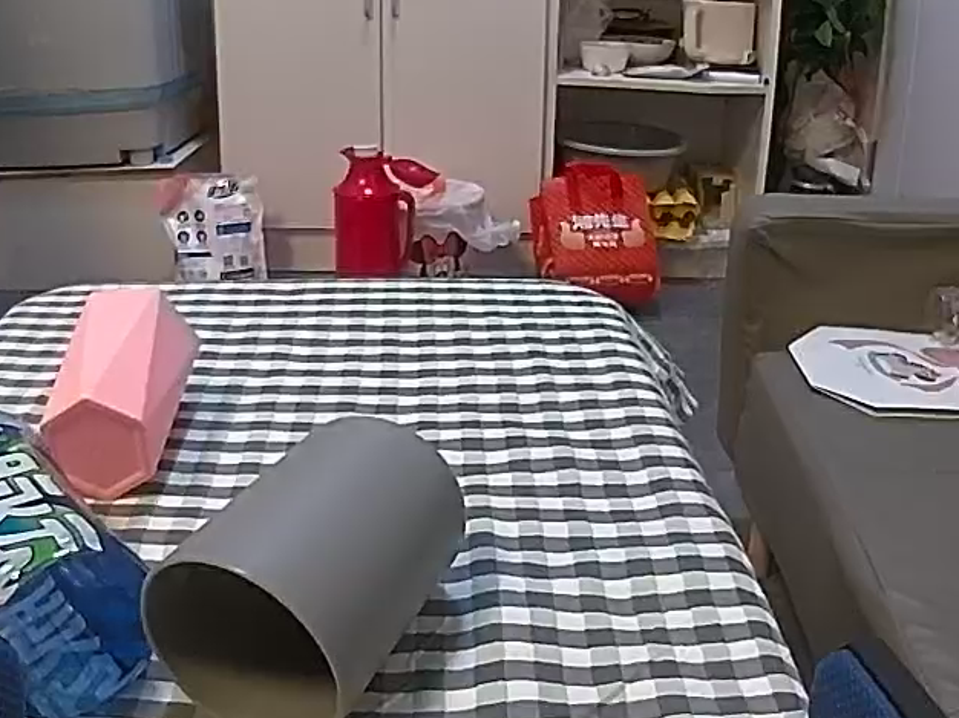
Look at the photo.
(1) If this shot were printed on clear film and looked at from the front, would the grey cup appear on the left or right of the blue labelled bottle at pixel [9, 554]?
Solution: Right.
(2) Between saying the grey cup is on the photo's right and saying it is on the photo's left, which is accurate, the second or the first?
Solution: The second.
